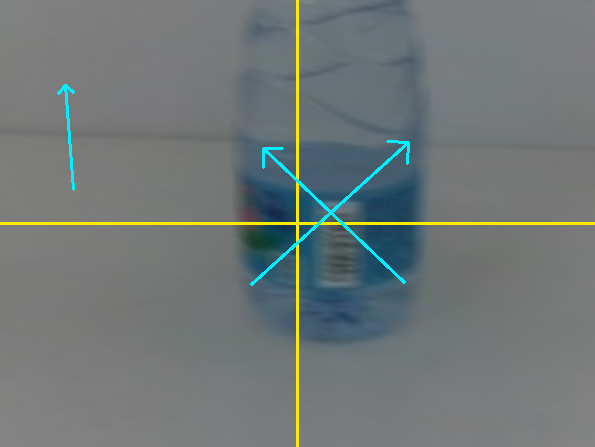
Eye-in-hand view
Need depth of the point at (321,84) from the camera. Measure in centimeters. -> 44.2 cm
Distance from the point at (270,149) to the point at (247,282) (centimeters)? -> 5.6 cm
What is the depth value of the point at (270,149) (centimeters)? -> 45.4 cm
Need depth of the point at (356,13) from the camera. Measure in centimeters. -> 43.7 cm
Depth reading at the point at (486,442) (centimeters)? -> 42.3 cm
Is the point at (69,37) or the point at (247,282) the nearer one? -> the point at (247,282)
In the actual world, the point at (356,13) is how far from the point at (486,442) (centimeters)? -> 14.5 cm
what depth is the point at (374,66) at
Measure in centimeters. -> 44.3 cm
